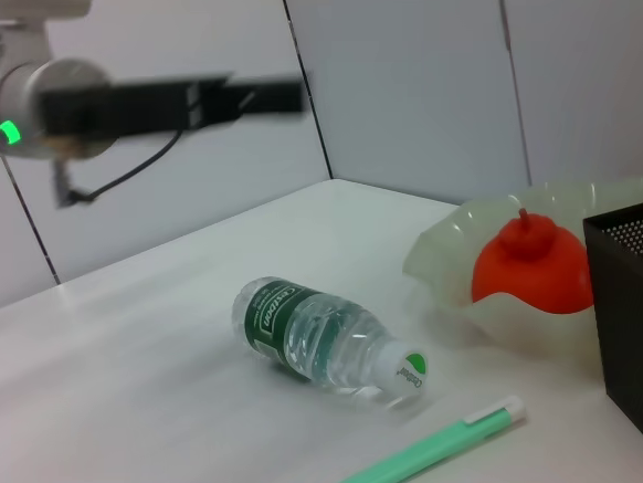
[request] What is the depth value of the spot at pixel [420, 455], in cm? Use a full sentence.
[reply] The image puts the spot at pixel [420, 455] at a depth of 36.9 cm.
[request] Camera distance of the spot at pixel [453, 258], in cm? Use a full sentence.
[reply] From the viewpoint of this photo, the spot at pixel [453, 258] is 53.3 cm away.
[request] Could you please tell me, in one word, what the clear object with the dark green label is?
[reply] Bottle
[request] What's the camera depth reading for pixel [590, 72], in cm? Use a full sentence.
[reply] From where the picture was taken, pixel [590, 72] is about 53.8 cm away.
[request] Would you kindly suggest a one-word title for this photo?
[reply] Tabletop
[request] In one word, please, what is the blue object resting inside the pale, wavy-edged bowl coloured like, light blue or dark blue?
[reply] Red
